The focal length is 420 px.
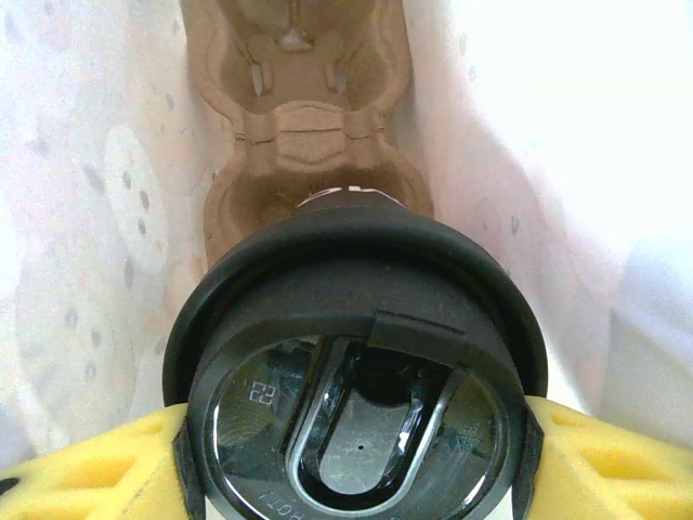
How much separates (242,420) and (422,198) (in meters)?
0.13

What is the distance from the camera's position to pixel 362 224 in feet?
0.28

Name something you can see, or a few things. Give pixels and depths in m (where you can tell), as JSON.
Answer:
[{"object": "brown moulded cup carrier", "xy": [298, 120], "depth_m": 0.177}, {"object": "paper bag", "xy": [99, 195]}, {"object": "takeout coffee", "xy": [352, 359], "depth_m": 0.080}]

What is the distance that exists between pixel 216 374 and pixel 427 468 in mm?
47

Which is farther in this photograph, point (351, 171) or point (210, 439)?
point (351, 171)

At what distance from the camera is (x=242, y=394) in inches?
3.21

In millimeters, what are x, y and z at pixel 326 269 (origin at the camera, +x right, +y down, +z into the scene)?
(-5, 2, 85)

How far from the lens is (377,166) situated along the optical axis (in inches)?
7.00

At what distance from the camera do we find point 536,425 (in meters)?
0.08

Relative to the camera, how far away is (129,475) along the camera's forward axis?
0.06m

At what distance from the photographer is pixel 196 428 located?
0.08 metres

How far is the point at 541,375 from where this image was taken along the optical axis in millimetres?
97

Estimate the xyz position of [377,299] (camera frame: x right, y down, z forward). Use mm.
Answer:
(5, 7, 77)

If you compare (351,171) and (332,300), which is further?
(351,171)

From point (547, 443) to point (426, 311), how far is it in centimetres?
3.1

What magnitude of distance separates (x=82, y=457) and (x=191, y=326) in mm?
30

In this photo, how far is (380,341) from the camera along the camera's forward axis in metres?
0.07
